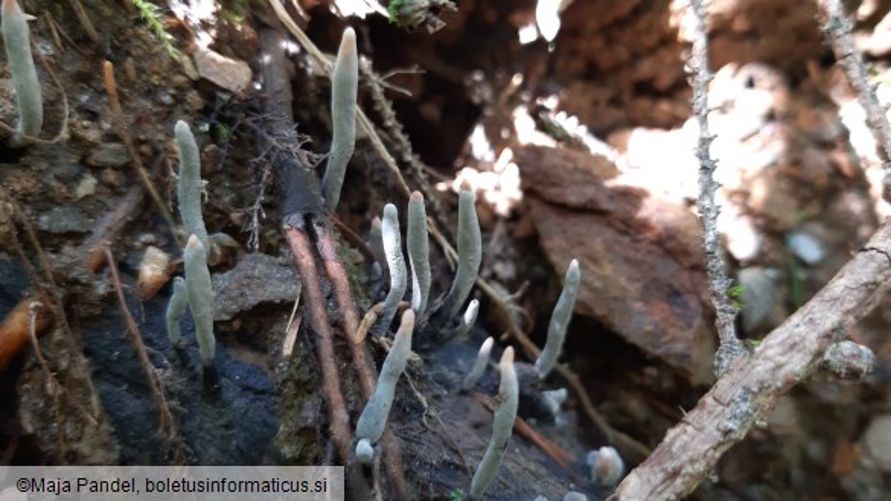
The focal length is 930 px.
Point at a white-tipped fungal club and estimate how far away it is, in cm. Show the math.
Pixel: (341, 118)
Endpoints: (332, 210), (351, 28)
Apparent size = sqrt((351 - 332)^2 + (210 - 28)^2) = 183 px
Real size ≈ 3.6 cm
Distance from the camera = focal length * real size / apparent size = 930 * 3.6 / 183 = 18.3 cm
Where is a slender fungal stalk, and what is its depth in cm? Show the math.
Pixel: (384, 390)
Endpoints: (360, 462), (411, 311)
Apparent size = sqrt((411 - 360)^2 + (462 - 311)^2) = 159 px
Real size ≈ 2.9 cm
Distance from the camera = focal length * real size / apparent size = 930 * 2.9 / 159 = 17.0 cm
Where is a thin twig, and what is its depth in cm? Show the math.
Pixel: (323, 340)
Endpoints: (293, 227), (348, 465)
Apparent size = sqrt((348 - 293)^2 + (465 - 227)^2) = 244 px
Real size ≈ 4.9 cm
Distance from the camera = focal length * real size / apparent size = 930 * 4.9 / 244 = 18.7 cm
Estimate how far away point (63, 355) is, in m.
0.171
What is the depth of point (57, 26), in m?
0.191
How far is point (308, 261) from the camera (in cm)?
19.3
